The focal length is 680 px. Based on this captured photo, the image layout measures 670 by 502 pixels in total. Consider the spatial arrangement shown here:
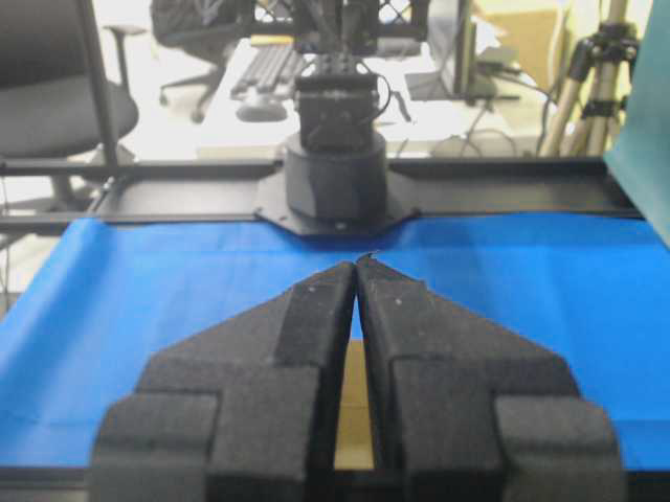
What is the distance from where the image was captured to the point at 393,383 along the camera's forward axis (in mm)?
89

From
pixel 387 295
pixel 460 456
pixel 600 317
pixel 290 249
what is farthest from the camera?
pixel 290 249

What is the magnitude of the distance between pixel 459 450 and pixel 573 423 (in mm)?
14

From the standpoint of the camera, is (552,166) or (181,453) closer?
(181,453)

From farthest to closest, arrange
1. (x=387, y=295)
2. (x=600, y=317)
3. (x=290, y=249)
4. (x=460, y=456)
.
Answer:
(x=290, y=249), (x=600, y=317), (x=387, y=295), (x=460, y=456)

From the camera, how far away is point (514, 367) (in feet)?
0.289

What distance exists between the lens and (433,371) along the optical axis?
0.087 m

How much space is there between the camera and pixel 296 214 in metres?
0.662

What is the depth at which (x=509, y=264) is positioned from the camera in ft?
1.879

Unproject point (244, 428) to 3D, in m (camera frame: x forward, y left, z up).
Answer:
(0.079, 0.010, -0.019)

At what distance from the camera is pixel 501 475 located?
7.8 centimetres

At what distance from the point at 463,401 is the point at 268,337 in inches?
1.25

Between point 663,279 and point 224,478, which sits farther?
point 663,279

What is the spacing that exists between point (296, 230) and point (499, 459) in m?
0.565

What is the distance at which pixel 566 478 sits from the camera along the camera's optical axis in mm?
77

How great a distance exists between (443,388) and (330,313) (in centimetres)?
3.3

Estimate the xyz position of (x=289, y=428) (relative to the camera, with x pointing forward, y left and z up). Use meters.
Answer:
(0.079, 0.005, -0.019)

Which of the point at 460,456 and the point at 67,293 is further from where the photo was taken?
the point at 67,293

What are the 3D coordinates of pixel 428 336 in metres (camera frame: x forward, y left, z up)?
(0.100, -0.015, -0.011)

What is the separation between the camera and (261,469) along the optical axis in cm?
7.8

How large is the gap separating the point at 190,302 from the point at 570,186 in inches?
16.63

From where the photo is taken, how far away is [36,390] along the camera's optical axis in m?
0.465

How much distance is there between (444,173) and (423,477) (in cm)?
69.4
